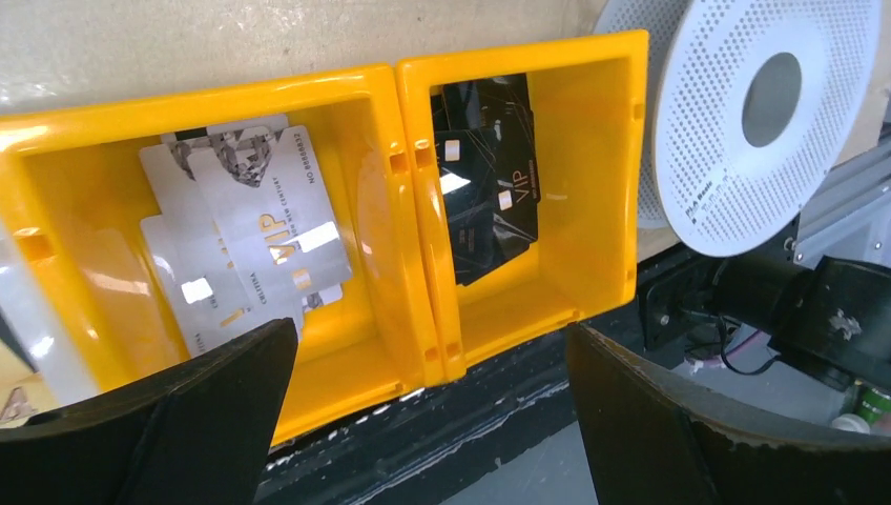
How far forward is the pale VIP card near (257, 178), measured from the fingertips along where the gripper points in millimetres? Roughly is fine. 92 mm
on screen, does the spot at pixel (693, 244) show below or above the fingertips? above
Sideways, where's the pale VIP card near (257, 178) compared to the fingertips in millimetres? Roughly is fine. 86 mm left
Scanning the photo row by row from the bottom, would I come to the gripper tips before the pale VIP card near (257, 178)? yes
